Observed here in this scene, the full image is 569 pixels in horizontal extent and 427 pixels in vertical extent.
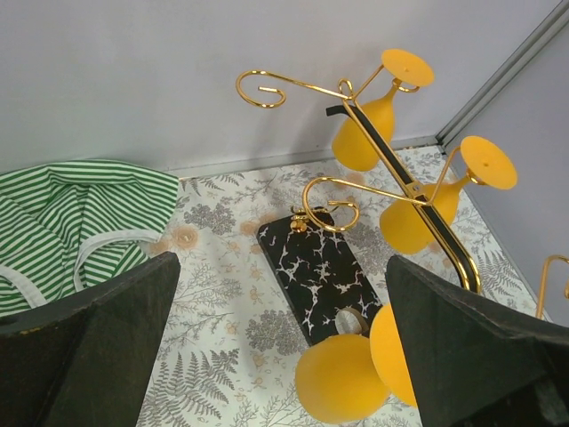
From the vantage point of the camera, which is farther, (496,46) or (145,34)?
(496,46)

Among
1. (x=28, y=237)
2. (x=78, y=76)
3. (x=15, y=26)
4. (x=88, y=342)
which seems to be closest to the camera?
(x=88, y=342)

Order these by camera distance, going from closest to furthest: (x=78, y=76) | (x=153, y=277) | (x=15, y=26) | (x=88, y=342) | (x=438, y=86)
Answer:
(x=88, y=342), (x=153, y=277), (x=15, y=26), (x=78, y=76), (x=438, y=86)

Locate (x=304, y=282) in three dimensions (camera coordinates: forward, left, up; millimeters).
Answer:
(549, -28, -102)

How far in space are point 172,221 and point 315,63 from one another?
0.333 meters

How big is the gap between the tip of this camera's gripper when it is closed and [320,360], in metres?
0.216

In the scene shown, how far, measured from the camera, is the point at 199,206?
588 millimetres

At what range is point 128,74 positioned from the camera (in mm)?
424

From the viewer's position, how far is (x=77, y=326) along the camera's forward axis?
79mm

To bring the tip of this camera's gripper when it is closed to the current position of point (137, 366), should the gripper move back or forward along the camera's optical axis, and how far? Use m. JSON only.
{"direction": "back", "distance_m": 0.038}

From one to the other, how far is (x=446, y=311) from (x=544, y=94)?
0.763 meters

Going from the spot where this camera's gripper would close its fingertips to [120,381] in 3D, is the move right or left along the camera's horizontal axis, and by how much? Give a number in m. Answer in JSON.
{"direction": "left", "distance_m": 0.045}

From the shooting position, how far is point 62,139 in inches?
18.81

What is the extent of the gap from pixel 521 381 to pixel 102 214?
557 millimetres

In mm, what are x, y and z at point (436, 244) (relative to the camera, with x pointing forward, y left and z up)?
(680, -295, -51)

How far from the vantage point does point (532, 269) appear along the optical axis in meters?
0.733

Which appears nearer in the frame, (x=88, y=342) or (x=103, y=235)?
(x=88, y=342)

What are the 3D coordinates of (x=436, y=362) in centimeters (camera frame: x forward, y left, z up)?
(10.1, -4.4, -4.3)

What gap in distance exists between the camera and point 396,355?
0.234m

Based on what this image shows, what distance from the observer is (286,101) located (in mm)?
568

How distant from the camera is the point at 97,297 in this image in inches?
3.68

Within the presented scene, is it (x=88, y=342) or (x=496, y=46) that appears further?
(x=496, y=46)

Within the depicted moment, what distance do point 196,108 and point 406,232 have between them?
353 mm

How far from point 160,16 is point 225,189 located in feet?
0.979

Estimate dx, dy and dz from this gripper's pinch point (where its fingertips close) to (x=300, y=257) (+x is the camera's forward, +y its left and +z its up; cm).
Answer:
(41.8, -2.6, -4.6)

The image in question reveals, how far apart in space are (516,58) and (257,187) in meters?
0.566

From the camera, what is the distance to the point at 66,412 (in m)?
0.078
